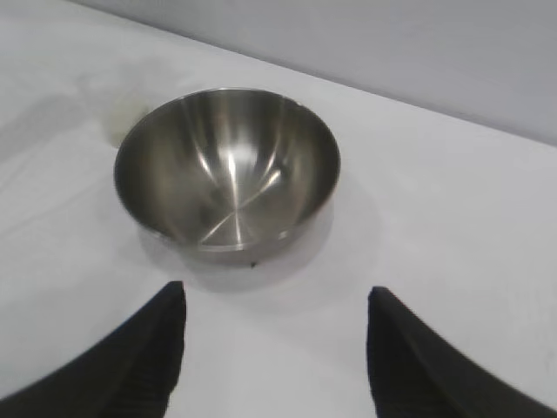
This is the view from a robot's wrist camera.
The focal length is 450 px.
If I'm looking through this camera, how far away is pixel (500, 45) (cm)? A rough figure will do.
About 49 centimetres.
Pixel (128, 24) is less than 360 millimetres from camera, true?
No.
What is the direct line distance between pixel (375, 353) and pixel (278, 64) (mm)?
About 603 millimetres.
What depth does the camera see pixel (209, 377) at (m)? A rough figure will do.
About 0.36 metres.
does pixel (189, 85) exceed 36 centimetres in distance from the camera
Yes.
